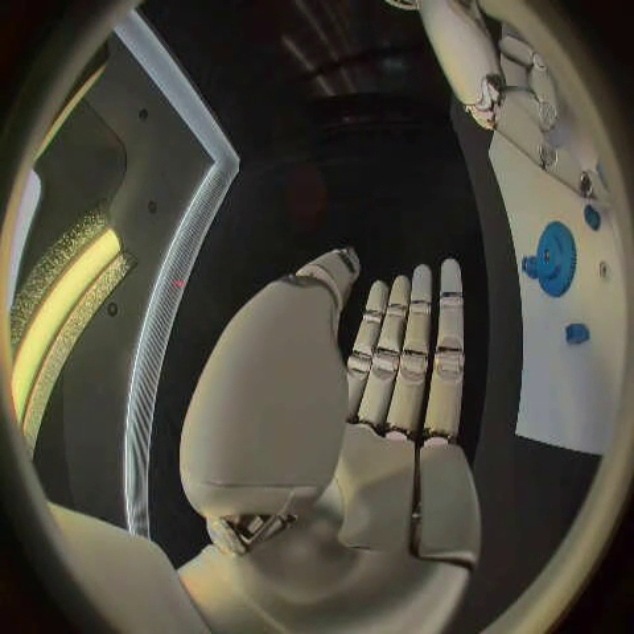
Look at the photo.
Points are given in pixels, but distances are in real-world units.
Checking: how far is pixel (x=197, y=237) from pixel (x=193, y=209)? The distance is about 0.22 m.
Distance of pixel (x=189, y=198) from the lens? It's about 1.22 m away.
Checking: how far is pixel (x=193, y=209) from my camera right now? Close to 1.23 m.
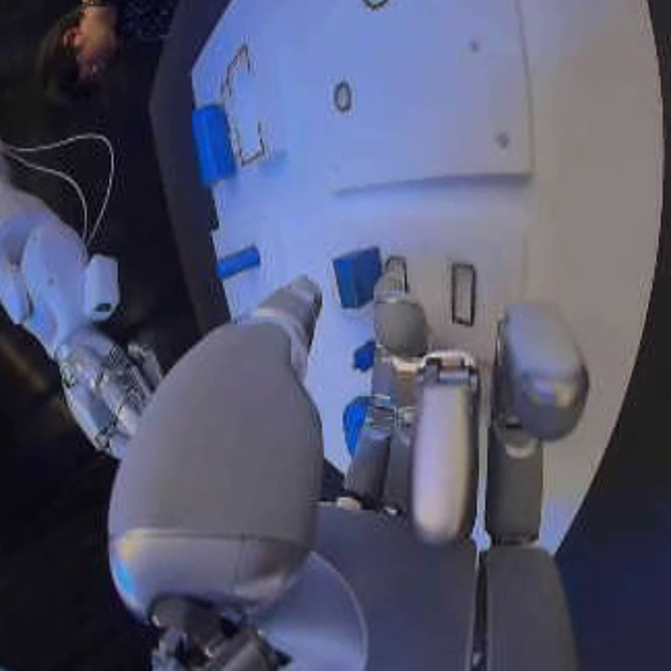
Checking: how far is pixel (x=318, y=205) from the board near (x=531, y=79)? The distance is about 0.13 m.
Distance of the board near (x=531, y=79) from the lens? It's about 0.07 m away.
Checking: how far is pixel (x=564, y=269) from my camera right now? Close to 0.09 m.
